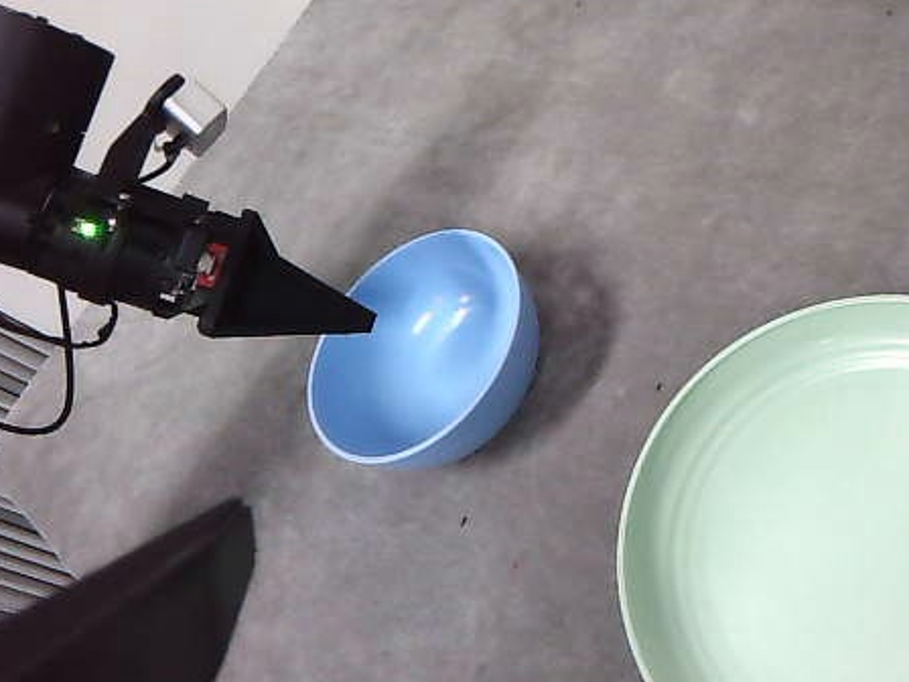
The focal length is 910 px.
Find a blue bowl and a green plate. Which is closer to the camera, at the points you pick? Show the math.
Blue bowl: pixel (412, 394), depth ≈ 51.7 cm
Green plate: pixel (786, 632), depth ≈ 35.6 cm
Depths: 35.6 < 51.7
Closer: green plate
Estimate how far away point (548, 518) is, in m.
0.441
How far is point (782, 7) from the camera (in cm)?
54.1
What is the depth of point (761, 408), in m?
0.403
